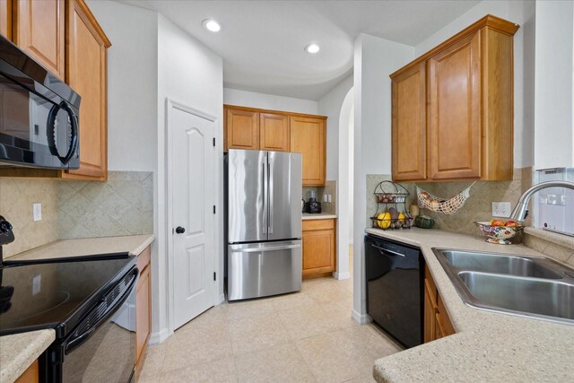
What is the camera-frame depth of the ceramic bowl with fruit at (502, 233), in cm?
159.5
